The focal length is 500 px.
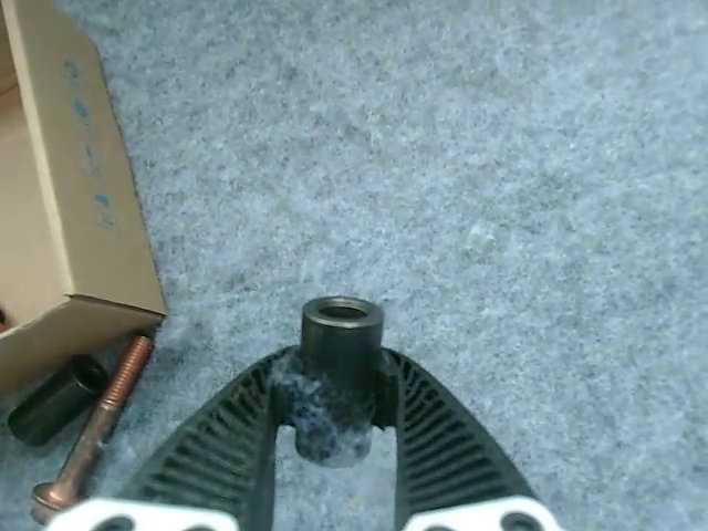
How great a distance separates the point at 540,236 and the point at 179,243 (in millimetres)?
146

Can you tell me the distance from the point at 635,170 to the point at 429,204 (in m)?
0.073

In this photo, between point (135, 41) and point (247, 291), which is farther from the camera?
point (135, 41)

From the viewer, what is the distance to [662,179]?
0.571 ft

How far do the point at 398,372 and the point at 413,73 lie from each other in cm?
14.0

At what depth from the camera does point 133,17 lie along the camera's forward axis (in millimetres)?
251

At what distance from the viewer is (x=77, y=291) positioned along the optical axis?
16.0 cm

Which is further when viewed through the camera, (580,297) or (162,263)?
(162,263)

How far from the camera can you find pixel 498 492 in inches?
3.13

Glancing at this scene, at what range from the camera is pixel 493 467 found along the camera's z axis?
85 millimetres

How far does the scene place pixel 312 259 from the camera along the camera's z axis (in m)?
0.197

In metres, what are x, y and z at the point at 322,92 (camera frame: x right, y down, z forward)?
(-0.019, -0.074, 0.214)

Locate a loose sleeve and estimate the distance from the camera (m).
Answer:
(55, 399), 0.193 m

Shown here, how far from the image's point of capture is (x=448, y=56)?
204 millimetres

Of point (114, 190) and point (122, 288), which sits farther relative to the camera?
point (114, 190)

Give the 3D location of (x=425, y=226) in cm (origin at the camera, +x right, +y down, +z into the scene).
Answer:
(2.2, -1.5, 18.9)

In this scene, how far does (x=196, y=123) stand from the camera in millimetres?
226

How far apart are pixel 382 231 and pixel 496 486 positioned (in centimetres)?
12.3
